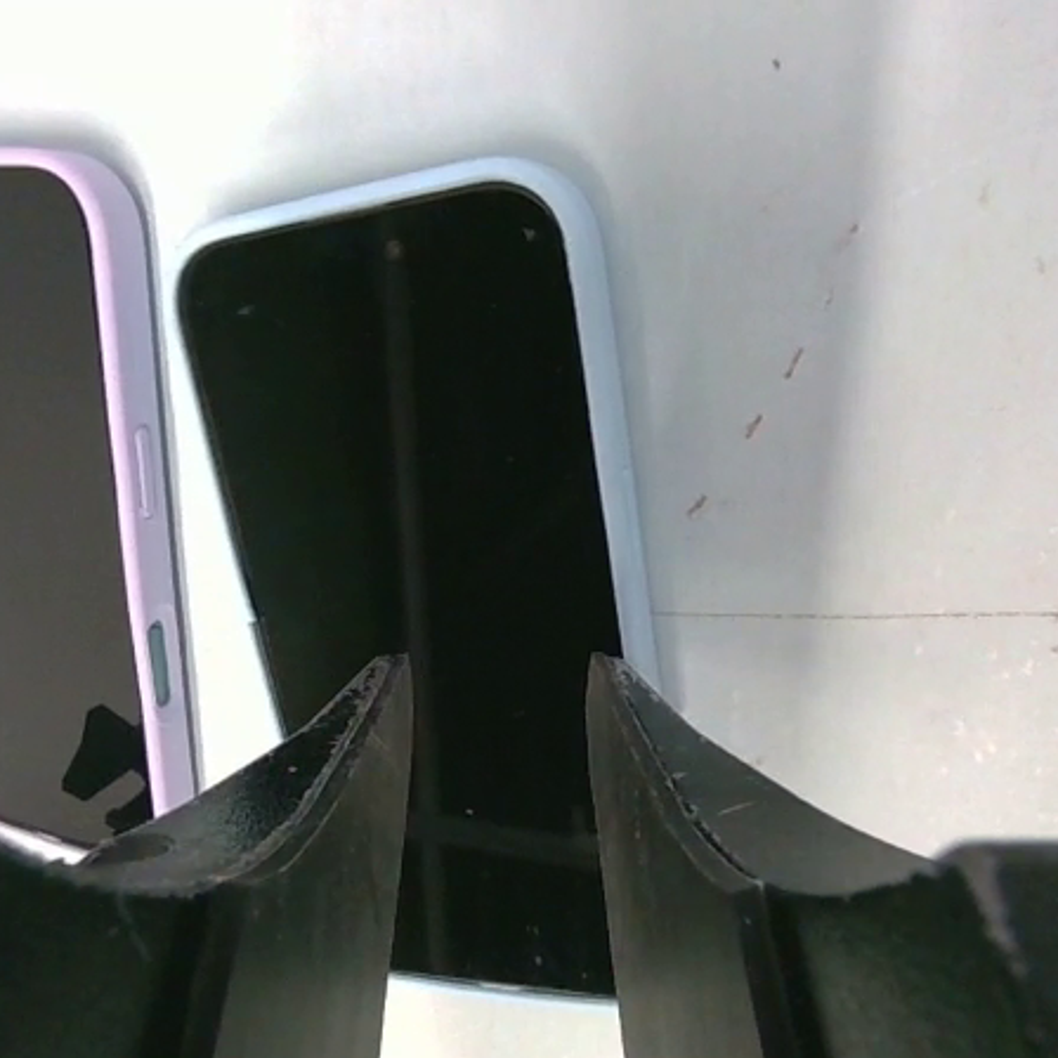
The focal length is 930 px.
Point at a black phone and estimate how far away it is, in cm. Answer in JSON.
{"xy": [383, 334], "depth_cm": 15.4}
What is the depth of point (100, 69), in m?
0.167
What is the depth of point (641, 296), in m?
0.146
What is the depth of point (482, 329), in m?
0.147
